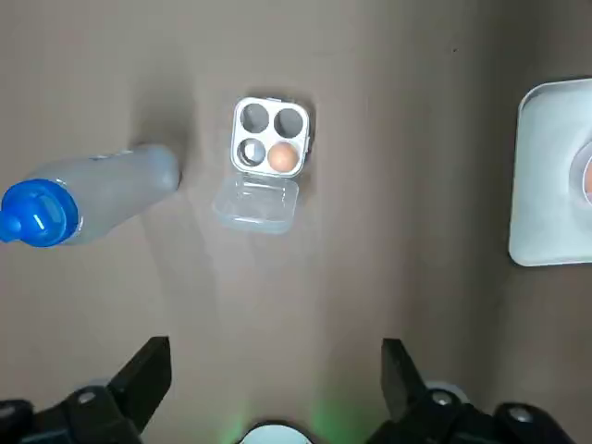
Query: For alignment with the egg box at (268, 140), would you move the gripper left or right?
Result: Looks like left.
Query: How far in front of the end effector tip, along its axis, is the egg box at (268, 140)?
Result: 35.7 centimetres forward.
